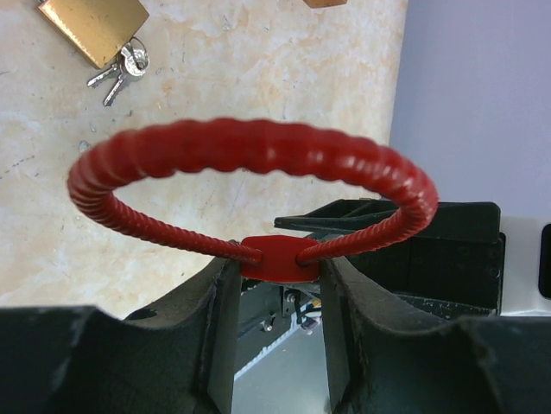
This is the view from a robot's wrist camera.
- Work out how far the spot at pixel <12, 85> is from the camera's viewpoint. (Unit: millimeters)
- 205 mm
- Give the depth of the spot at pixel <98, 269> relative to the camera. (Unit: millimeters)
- 274 mm
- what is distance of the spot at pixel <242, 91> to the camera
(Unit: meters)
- 0.349 m
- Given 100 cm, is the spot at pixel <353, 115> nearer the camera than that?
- Yes
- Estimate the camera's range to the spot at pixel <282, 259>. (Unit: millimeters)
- 138 mm
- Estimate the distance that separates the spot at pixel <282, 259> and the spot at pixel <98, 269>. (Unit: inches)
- 7.9 in
